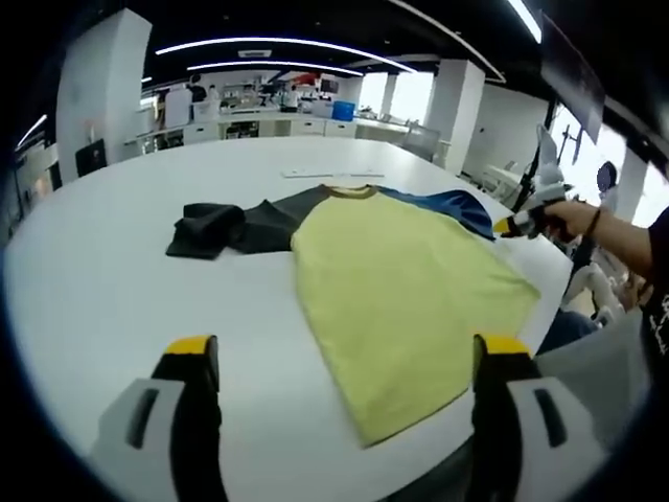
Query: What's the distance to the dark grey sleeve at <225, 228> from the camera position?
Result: 270 mm
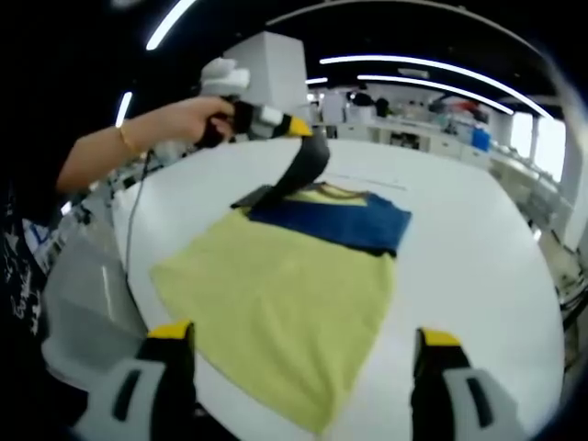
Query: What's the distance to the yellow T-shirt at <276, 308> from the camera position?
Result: 221 mm
